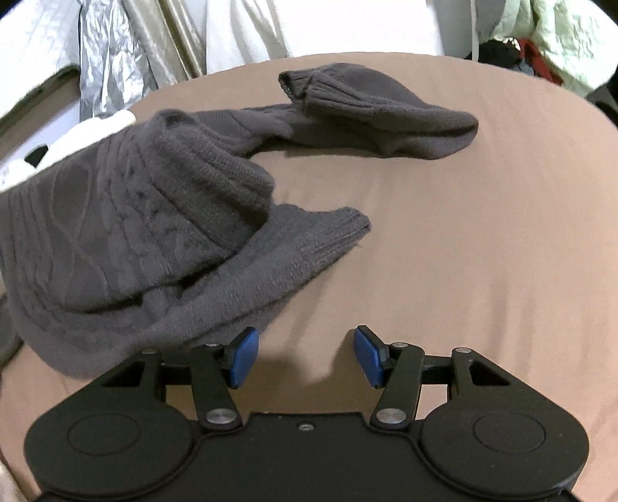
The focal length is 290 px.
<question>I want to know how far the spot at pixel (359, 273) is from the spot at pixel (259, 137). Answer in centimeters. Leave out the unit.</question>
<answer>16</answer>
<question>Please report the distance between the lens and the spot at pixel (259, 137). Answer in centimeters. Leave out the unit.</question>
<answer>24</answer>
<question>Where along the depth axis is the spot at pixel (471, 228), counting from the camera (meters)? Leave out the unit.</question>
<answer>0.16</answer>
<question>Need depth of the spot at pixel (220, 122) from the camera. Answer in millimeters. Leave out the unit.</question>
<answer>231</answer>
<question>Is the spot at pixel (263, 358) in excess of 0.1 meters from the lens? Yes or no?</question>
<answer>yes</answer>
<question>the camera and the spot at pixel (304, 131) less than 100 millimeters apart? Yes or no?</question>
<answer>no</answer>
